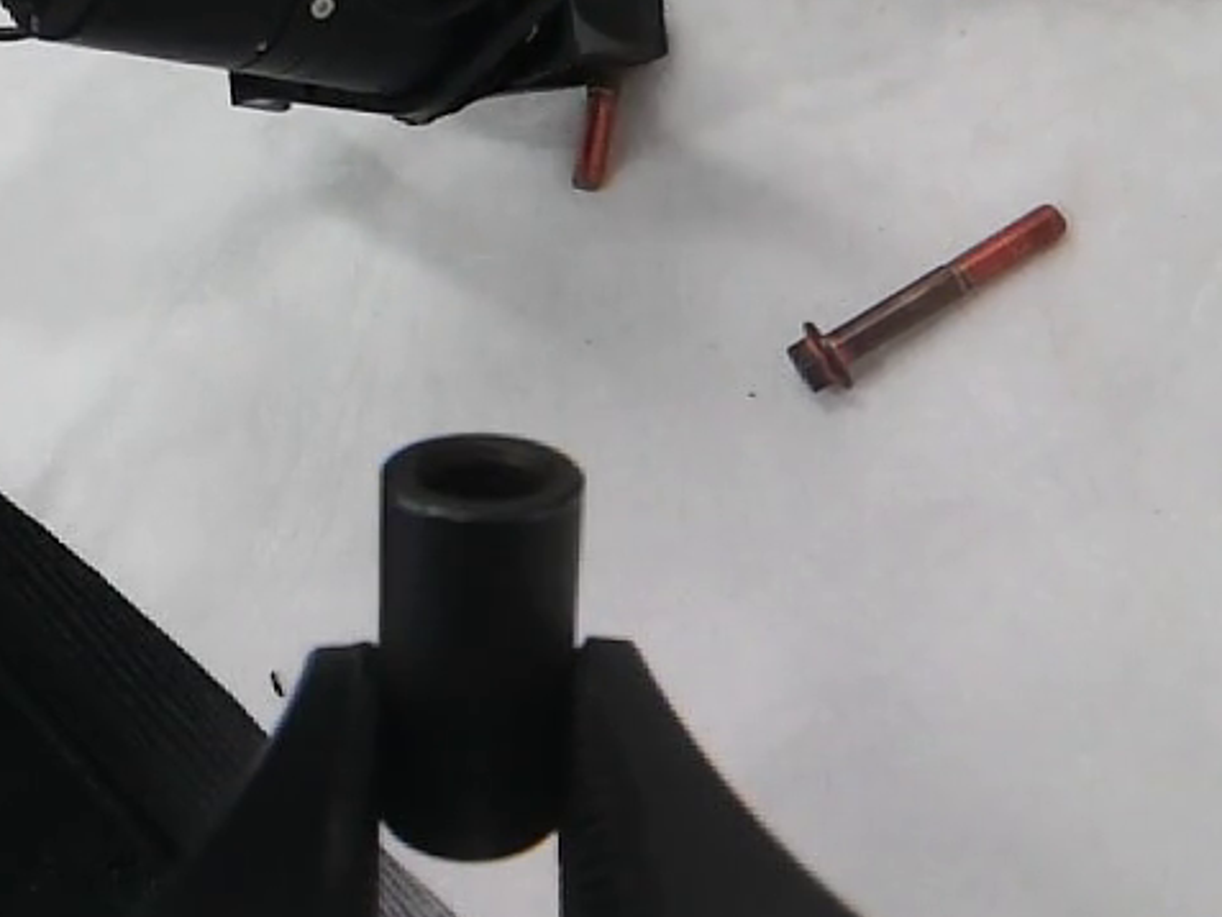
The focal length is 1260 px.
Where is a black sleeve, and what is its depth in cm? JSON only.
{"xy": [480, 608], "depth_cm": 10.2}
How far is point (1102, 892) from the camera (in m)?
0.282
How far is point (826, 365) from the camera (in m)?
0.331
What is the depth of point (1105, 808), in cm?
28.6
